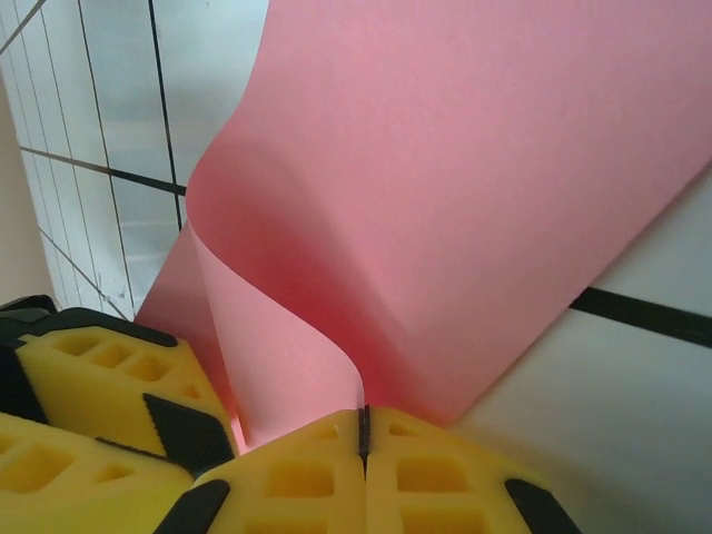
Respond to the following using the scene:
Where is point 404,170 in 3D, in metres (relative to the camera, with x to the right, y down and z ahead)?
(0.009, -0.019, 0.085)

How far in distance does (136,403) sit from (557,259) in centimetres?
10.1

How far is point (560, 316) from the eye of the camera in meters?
0.067

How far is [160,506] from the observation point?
0.087m

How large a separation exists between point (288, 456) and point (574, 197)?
0.059 meters

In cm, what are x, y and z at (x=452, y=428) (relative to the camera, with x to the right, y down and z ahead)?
(2.0, 3.2, 9.0)

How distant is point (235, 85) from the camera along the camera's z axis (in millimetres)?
124

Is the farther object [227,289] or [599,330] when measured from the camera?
[227,289]

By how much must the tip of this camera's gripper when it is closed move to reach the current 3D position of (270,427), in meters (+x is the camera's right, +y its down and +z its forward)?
(-0.024, 0.006, 0.022)

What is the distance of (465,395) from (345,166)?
5.4 centimetres

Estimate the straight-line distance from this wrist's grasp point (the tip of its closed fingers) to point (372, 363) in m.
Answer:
0.016

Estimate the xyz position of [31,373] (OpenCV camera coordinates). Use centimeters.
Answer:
(-8.6, 2.7, 11.5)

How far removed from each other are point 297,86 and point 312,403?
0.247ft

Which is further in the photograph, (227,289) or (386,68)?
(227,289)

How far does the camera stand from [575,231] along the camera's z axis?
63 mm

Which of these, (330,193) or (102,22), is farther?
(102,22)

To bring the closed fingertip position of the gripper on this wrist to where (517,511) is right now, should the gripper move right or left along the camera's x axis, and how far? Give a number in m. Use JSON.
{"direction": "right", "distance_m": 0.019}

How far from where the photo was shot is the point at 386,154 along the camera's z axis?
8.7cm

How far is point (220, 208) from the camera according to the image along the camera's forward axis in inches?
4.64

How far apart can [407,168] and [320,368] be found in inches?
1.92

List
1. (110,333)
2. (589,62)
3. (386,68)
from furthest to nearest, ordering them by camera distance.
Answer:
(110,333) → (386,68) → (589,62)

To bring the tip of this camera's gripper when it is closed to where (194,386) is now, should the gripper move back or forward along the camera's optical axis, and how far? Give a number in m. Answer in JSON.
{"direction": "forward", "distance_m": 0.021}

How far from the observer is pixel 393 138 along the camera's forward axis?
8.5 centimetres

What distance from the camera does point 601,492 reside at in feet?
0.225

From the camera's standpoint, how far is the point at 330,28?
91mm

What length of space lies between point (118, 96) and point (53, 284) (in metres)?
0.492

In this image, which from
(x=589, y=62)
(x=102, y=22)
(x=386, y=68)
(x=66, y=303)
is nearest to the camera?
(x=589, y=62)
